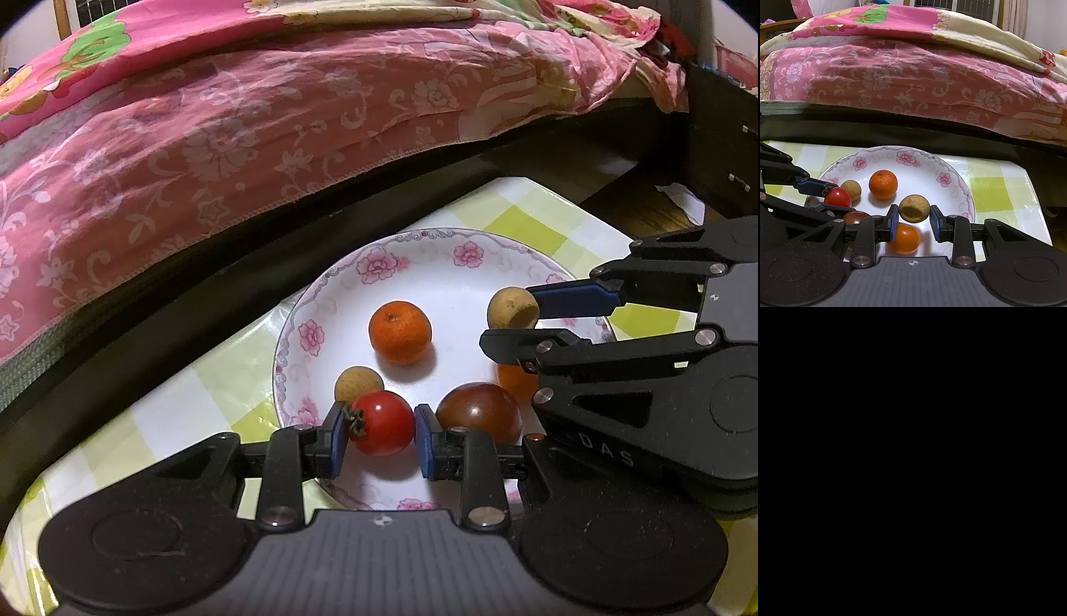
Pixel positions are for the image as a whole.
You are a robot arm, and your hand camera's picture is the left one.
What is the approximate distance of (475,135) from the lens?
262mm

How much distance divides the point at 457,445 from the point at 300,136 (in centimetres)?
19.5

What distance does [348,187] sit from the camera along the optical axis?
0.238 metres

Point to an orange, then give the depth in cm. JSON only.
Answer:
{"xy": [401, 331], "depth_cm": 18.1}

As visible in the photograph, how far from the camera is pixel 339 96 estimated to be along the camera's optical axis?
191 millimetres

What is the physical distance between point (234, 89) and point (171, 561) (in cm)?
22.2

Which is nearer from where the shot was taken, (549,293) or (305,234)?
(549,293)

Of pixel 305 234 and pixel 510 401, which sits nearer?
pixel 510 401

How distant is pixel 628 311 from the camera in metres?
0.208

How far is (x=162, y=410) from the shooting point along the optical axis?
7.44 inches

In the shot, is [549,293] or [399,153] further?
[399,153]

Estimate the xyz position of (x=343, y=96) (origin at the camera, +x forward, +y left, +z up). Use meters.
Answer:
(0.192, 0.025, 0.151)

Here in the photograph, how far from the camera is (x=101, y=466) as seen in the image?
166 mm

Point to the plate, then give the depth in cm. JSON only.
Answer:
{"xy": [294, 331], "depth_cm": 19.0}

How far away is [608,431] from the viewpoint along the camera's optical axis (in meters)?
0.074

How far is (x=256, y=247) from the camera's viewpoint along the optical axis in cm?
20.8

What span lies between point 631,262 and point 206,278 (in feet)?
0.748

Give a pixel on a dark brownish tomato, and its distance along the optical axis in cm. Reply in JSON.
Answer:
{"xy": [479, 412], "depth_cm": 13.8}

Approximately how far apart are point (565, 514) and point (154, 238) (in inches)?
8.66

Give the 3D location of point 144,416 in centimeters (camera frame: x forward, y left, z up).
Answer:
(18.6, 15.5, -5.7)
